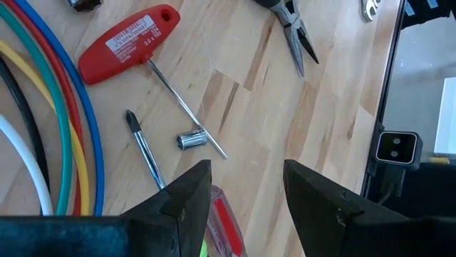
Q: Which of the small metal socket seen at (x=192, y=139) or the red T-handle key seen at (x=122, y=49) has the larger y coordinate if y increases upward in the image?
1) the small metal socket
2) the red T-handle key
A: 2) the red T-handle key
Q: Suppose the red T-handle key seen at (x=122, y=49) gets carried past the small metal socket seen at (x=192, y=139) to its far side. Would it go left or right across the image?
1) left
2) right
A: 2) right
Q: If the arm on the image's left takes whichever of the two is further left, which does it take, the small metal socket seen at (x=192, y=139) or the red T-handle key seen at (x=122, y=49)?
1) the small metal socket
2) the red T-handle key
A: 2) the red T-handle key
